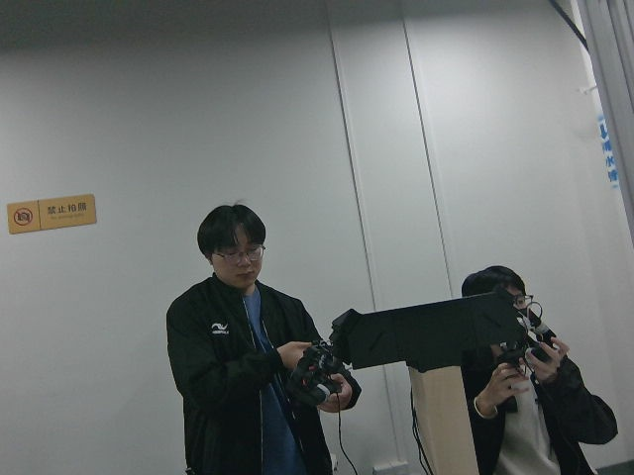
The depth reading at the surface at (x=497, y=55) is 2.60 m.
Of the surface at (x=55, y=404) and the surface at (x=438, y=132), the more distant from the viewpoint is the surface at (x=438, y=132).
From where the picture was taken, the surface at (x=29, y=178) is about 2.27 m away.
